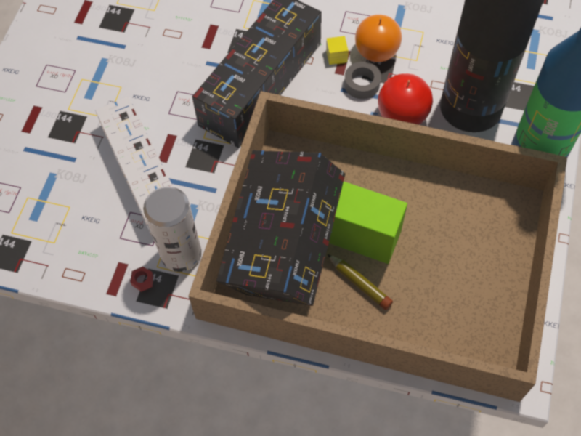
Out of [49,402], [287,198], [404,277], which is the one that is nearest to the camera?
[287,198]

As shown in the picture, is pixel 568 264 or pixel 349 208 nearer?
pixel 349 208

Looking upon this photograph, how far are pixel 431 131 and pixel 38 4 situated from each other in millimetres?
640

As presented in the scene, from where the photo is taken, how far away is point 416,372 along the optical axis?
3.186 feet

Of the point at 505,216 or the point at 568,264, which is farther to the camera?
the point at 568,264

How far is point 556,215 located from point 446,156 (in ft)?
0.545

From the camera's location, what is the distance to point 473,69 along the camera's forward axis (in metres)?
1.026

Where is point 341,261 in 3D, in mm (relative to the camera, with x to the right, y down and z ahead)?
(64, 55, 1032)

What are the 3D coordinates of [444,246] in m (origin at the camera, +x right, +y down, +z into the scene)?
(0.197, 0.037, 1.056)

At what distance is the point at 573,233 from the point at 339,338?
1117 mm

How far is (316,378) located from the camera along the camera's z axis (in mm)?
1739

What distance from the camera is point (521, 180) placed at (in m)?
1.084

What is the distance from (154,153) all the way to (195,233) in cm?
14.9

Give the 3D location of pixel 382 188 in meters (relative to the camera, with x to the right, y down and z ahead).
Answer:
(0.122, -0.039, 1.097)

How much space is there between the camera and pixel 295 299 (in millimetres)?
940

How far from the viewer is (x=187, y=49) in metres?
1.215

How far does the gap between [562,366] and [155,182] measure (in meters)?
1.070

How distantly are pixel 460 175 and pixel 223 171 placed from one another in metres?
0.319

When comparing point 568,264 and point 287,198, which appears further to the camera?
point 568,264

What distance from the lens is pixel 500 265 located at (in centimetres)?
104.3

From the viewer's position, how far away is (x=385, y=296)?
101.1 centimetres

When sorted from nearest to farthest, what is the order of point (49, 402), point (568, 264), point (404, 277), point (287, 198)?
1. point (287, 198)
2. point (404, 277)
3. point (49, 402)
4. point (568, 264)

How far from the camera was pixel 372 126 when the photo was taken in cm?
106.9
